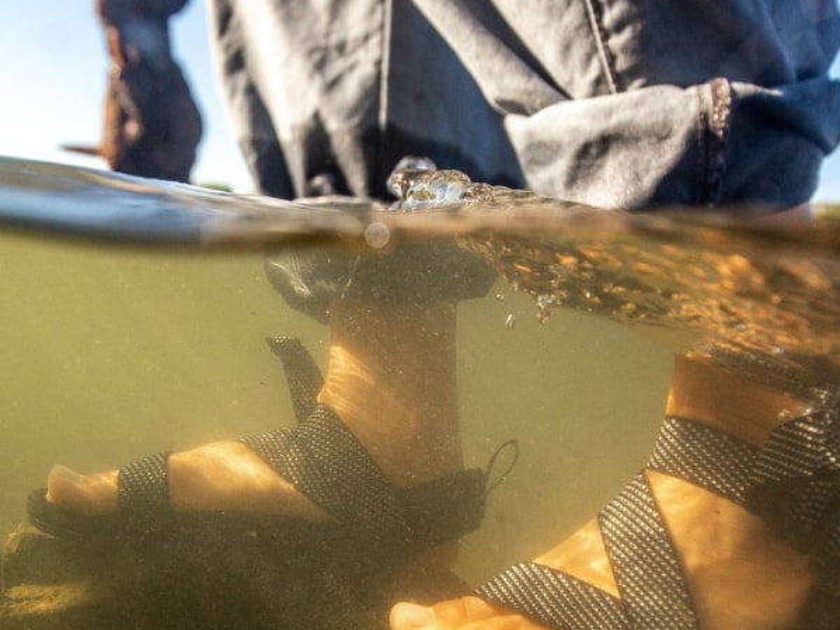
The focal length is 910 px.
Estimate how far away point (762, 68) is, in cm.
46.0
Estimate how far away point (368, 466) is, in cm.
50.9
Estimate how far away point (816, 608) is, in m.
0.435
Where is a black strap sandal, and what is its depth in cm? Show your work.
Location: (313, 474)
Opposite edges: (28, 501), (498, 483)
Size in the image = √((498 − 28)² + (501 − 483)²) = 470 px
True size ≈ 26.0 cm
Distance from the camera = focal length × true size ÷ size in the image = 910 × 26.0 ÷ 470 = 50.3 cm
